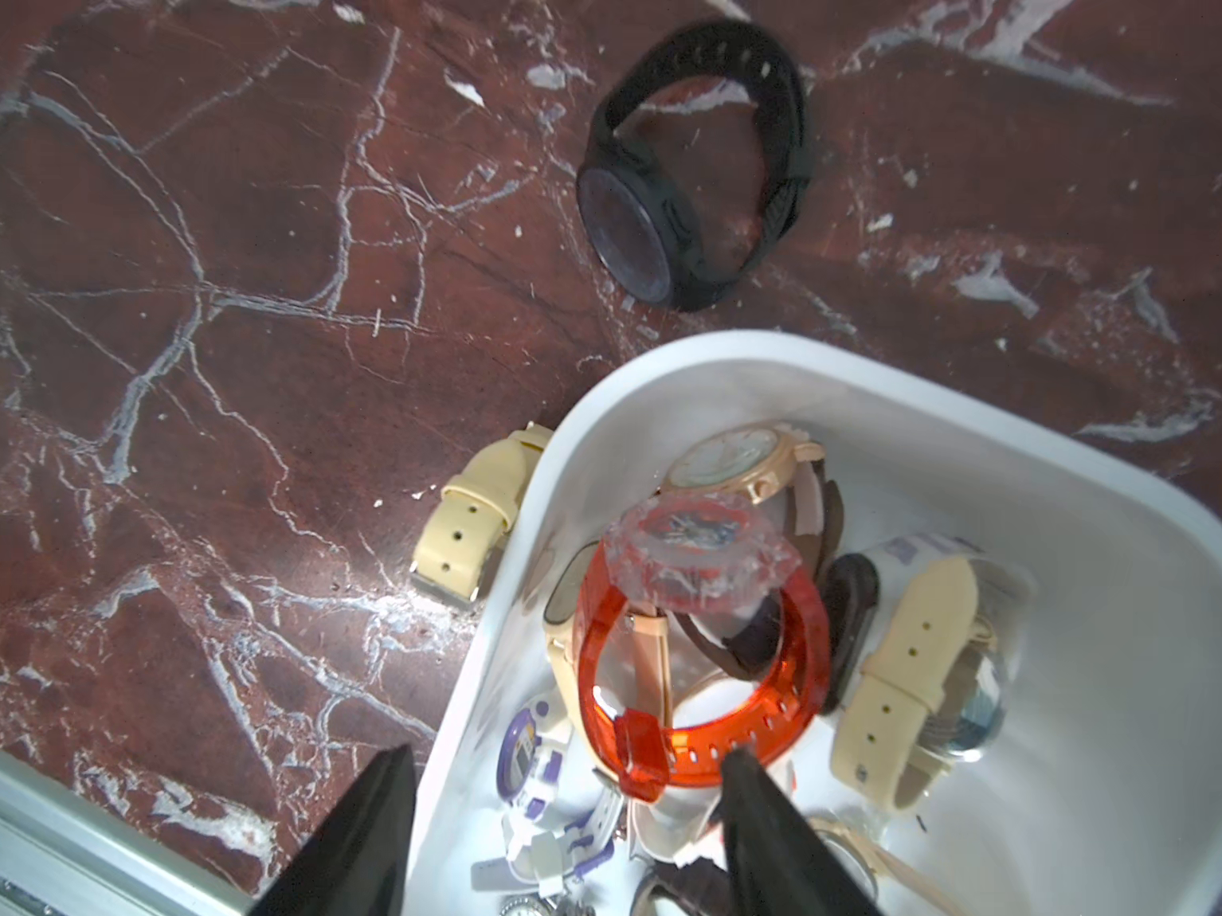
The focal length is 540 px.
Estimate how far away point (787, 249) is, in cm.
17.5
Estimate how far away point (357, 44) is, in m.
0.187
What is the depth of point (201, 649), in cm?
21.0
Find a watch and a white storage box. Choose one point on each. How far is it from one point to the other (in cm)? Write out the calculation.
Watch: pixel (638, 213), depth ≈ 14.1 cm
White storage box: pixel (1084, 838), depth ≈ 13.4 cm
Offset across the image ≈ 18.5 cm
Depth offset = 14.1 - 13.4 = 0.7 cm
Straight-line distance = sqrt(offset across the image^2 + depth offset^2) = sqrt(18.5^2 + 0.7^2) = 18.5 cm
